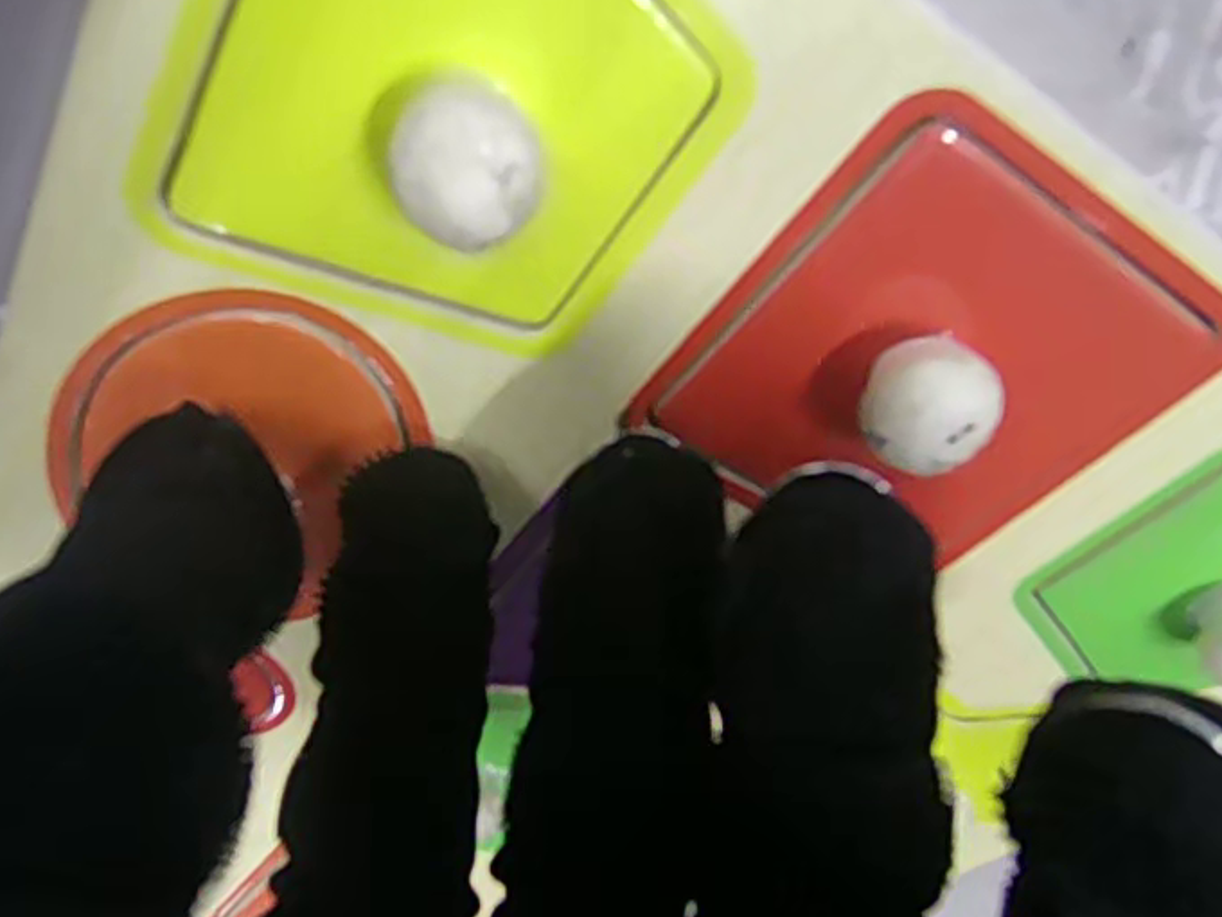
Prompt: If you stood beside the camera facing the same way as the lens, which side is the white knob at pixel (937, 387) on, left or right?
Response: right

Prompt: A crop window starts centred on the image; to bring it closer to the white knob at pixel (937, 387), should it slide left or right?
Response: right

